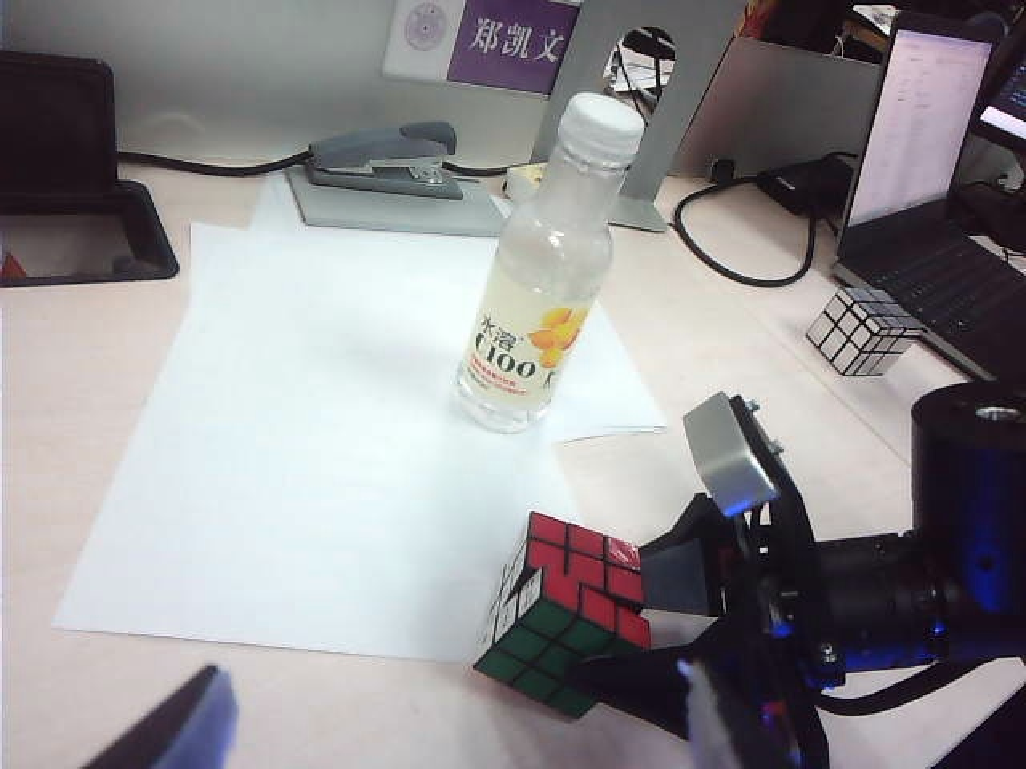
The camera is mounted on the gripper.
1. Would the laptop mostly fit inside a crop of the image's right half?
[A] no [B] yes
[B]
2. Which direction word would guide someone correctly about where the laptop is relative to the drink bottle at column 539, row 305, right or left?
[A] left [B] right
[B]
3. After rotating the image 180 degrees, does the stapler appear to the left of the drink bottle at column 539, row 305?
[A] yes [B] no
[B]
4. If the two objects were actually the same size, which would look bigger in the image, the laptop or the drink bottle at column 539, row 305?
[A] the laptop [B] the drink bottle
[B]
